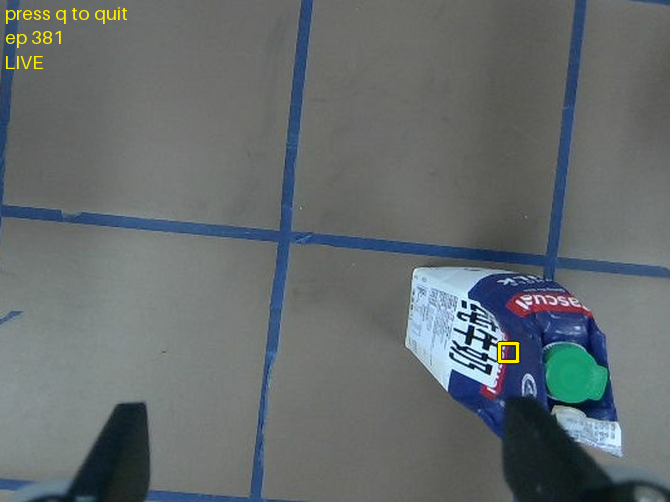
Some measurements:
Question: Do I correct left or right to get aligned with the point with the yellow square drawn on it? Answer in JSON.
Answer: {"value": "right"}

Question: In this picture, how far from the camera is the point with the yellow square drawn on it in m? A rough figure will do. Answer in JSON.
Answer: {"value_m": 0.36}

